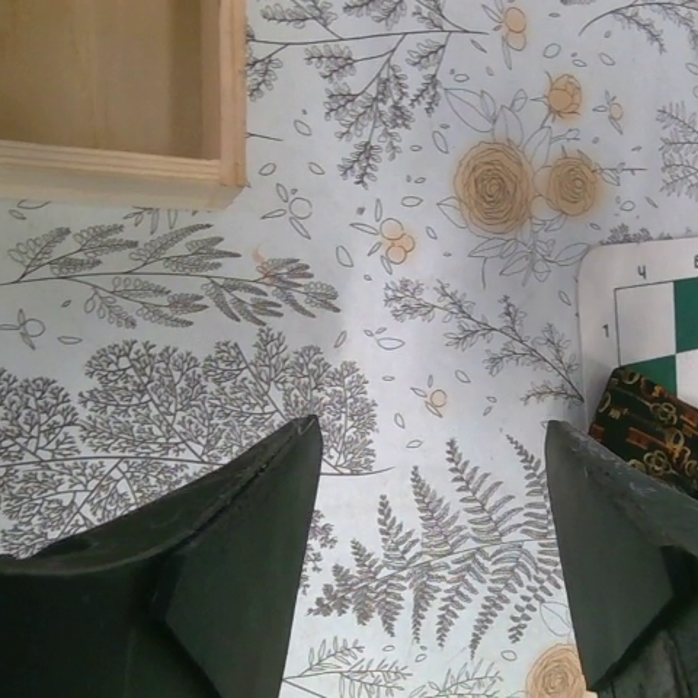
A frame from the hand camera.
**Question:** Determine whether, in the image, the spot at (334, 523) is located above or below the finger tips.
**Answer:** below

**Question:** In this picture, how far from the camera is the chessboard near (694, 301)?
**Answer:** 32 centimetres

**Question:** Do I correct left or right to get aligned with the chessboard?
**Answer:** right

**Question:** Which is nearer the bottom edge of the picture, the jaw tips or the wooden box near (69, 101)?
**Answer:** the jaw tips

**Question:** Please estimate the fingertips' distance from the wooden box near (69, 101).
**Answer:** 16 centimetres

